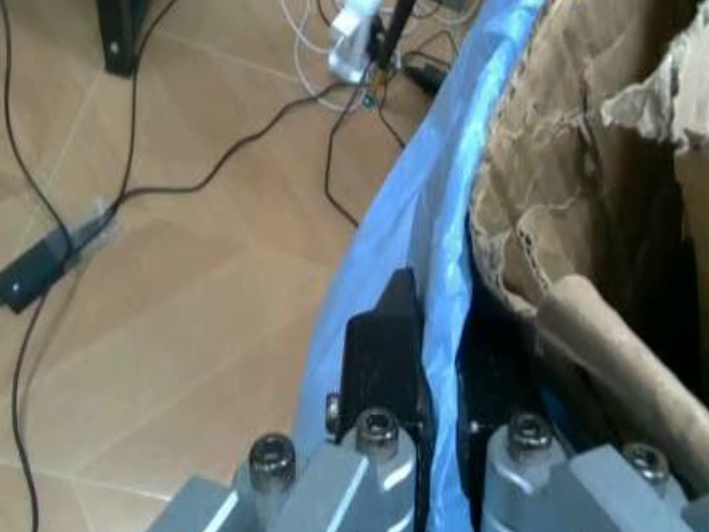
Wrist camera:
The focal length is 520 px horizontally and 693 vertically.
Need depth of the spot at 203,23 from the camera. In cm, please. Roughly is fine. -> About 132 cm
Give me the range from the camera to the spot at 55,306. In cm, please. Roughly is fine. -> About 92 cm
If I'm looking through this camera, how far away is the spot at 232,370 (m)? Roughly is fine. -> About 0.94 m
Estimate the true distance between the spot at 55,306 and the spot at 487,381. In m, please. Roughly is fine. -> About 0.98 m
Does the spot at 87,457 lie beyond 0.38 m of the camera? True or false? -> True
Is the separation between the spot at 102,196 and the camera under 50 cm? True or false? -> False
